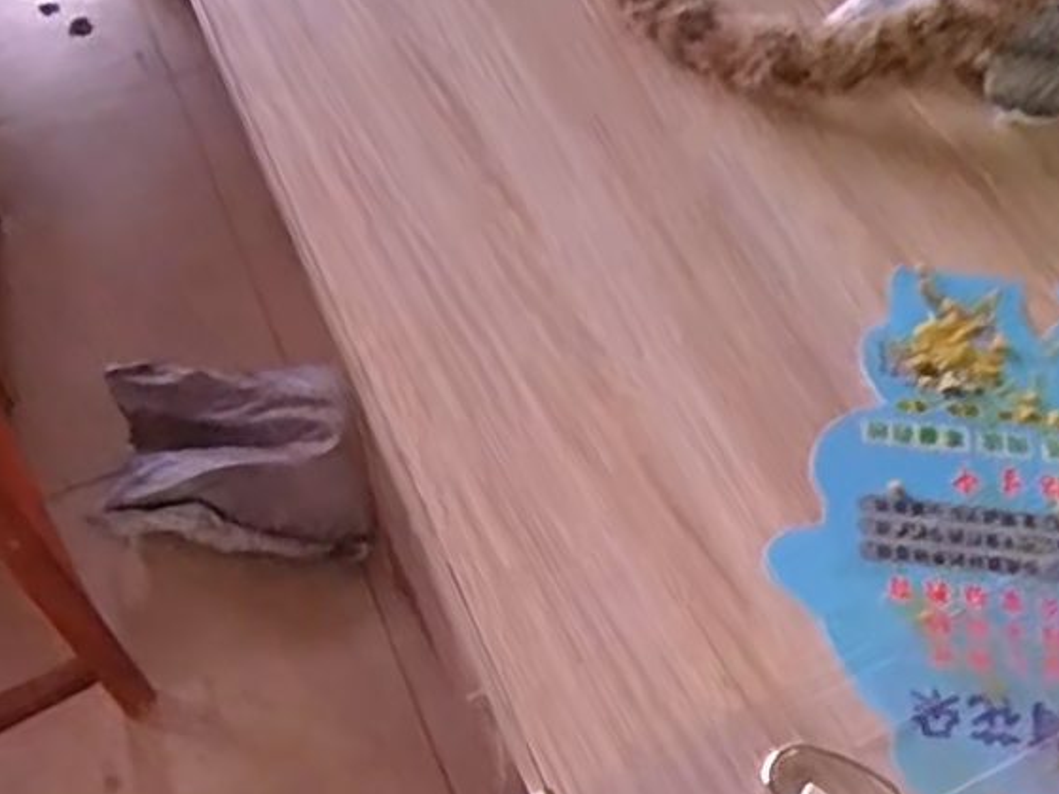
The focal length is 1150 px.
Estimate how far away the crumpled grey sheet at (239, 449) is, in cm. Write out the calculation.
Edge pixels: (100, 502), (377, 504)
Real size ~ 26.8 cm
Apparent size = sqrt((377 - 100)**2 + (504 - 502)**2) = 277 px
Depth = focal length * real size / apparent size = 1150 * 26.8 / 277 = 111.3 cm
